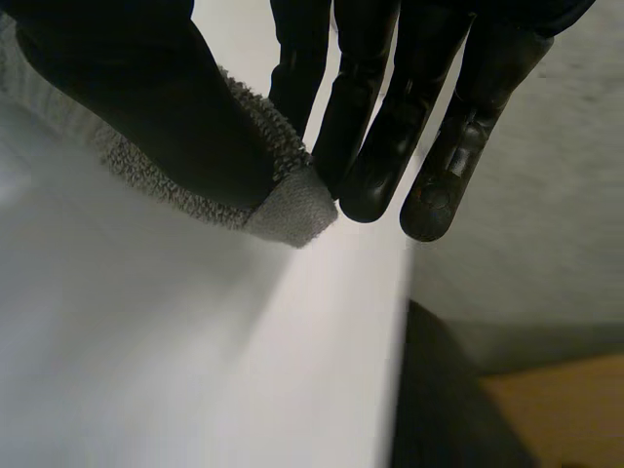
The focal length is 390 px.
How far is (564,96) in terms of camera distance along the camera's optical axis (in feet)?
1.83

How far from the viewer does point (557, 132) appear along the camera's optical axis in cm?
59.5

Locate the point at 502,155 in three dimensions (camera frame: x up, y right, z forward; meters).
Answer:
(0.128, 0.331, 0.651)

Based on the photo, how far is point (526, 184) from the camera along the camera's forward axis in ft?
2.21

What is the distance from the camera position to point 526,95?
57.3 centimetres

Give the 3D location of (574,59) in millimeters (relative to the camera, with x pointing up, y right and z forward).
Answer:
(237, 369, 527)

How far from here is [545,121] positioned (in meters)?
0.59

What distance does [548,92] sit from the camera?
56.2 cm

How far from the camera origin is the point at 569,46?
0.52 meters

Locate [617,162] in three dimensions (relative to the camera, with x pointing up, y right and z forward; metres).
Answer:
(0.107, 0.483, 0.594)

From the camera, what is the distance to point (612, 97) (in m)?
0.54

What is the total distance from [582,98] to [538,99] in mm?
56

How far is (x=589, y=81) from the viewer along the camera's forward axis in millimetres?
538
